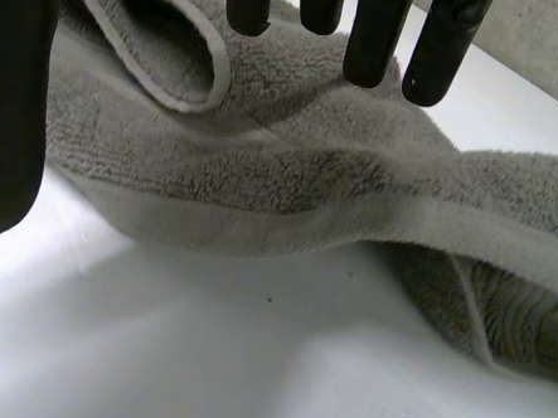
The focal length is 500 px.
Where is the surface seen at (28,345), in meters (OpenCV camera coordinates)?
(-0.078, 0.043, 0.150)

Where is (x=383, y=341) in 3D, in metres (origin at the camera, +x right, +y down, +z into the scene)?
(0.041, 0.052, 0.202)

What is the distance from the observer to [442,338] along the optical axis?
0.705 ft

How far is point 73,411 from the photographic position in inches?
5.71

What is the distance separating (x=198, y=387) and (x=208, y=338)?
0.057ft

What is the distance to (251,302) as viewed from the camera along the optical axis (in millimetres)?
189

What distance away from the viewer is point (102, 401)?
150 millimetres

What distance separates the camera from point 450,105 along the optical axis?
0.499m

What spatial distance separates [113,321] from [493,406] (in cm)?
14.8

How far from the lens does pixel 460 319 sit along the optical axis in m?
0.209

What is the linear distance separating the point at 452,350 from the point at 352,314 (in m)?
0.046

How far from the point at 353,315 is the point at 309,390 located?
1.54 inches

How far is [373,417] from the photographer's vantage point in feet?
0.593

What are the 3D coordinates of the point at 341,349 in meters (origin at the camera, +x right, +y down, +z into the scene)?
(0.023, 0.053, 0.193)

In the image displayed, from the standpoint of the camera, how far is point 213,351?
0.172 meters

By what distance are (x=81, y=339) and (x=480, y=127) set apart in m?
0.433

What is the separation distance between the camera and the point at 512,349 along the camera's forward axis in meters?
0.218
